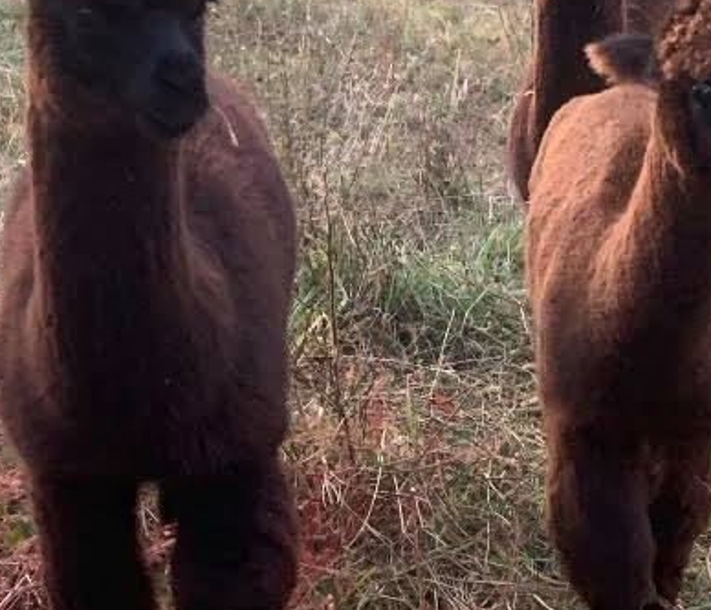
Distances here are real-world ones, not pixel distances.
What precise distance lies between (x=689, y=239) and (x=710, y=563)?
1321 mm

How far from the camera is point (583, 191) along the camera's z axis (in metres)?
4.09

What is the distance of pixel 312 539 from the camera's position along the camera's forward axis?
4.27m

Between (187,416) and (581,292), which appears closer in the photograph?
(187,416)

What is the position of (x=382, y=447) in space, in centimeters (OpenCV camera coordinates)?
(8, 40, 450)

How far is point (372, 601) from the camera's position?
4.11 metres

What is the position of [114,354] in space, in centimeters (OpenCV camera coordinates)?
(-46, 9, 307)

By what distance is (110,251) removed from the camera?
303 cm

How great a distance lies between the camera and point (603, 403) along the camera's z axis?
138 inches

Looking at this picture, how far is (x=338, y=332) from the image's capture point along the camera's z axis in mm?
5134

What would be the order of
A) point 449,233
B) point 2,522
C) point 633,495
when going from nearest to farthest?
point 633,495 → point 2,522 → point 449,233

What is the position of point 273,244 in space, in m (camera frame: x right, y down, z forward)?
(-0.20, -0.15, 3.89)

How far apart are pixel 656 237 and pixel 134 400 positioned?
44.0 inches

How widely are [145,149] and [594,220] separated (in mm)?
1341

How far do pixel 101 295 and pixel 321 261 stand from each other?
2.31 meters

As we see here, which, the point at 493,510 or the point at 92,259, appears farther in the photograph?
the point at 493,510

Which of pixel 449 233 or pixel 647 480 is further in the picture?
pixel 449 233

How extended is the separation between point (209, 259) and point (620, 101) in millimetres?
1576

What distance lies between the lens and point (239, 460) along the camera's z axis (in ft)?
10.9

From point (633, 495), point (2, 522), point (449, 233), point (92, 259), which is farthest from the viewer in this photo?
point (449, 233)

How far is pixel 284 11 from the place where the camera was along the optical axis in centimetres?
789

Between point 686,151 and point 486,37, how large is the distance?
510cm

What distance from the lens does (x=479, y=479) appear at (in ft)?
14.9
